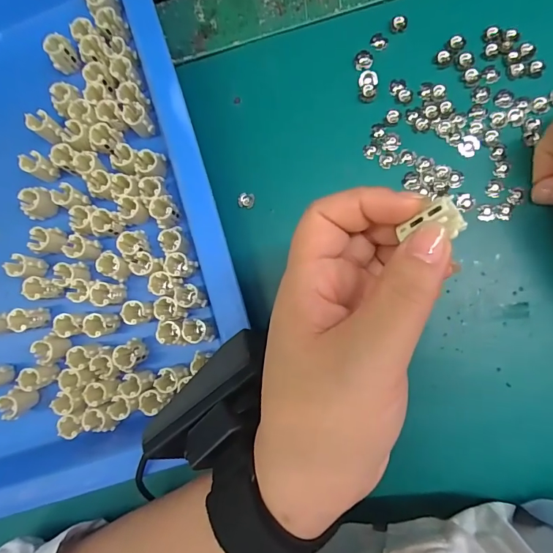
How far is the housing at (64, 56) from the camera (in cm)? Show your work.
Edges: (50, 33), (73, 73)
Physical span: about 3.0 cm
Span in pixels = sqrt((73 - 50)^2 + (73 - 33)^2) = 46 px
Focal length: about 410 px
Distance from the camera = focal length * physical span / span in pixels = 410 * 3.0 / 46 = 26.7 cm
